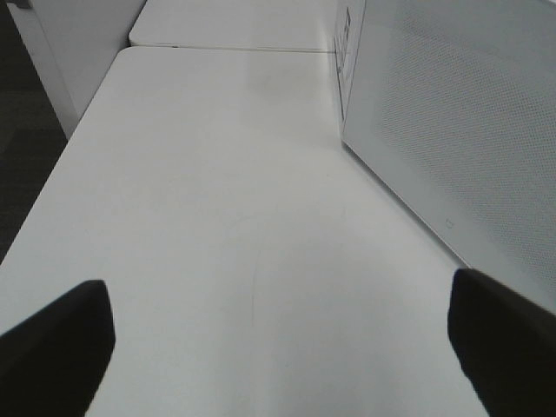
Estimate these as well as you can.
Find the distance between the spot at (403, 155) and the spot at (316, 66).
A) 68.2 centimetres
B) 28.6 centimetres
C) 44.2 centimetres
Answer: B) 28.6 centimetres
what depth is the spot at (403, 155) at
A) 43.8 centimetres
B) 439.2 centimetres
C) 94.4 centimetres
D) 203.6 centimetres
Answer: A) 43.8 centimetres
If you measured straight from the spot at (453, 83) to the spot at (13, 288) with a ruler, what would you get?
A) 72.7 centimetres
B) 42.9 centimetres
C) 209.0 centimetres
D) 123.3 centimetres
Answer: B) 42.9 centimetres
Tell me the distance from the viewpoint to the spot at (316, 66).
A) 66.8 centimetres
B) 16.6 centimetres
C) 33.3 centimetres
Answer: A) 66.8 centimetres
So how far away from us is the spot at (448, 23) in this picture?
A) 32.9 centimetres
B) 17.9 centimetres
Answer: A) 32.9 centimetres
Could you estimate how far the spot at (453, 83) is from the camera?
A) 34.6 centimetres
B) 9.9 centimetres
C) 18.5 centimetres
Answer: A) 34.6 centimetres
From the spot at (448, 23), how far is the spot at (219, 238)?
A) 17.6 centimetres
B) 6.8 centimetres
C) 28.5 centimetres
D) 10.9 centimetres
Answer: C) 28.5 centimetres
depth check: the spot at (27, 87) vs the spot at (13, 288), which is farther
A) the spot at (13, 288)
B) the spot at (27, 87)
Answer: B) the spot at (27, 87)
